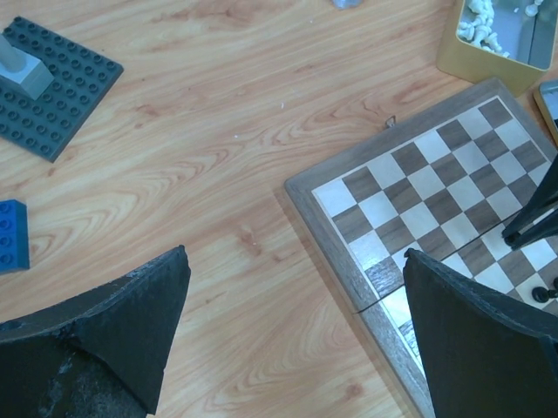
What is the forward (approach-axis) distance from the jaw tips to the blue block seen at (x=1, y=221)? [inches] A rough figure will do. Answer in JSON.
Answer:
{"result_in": 5}
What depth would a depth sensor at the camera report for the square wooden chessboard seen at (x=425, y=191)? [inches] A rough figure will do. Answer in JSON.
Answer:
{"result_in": 15}
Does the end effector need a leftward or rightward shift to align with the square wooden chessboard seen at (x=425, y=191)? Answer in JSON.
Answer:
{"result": "right"}
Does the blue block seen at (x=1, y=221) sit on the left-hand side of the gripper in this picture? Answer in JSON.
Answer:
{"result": true}
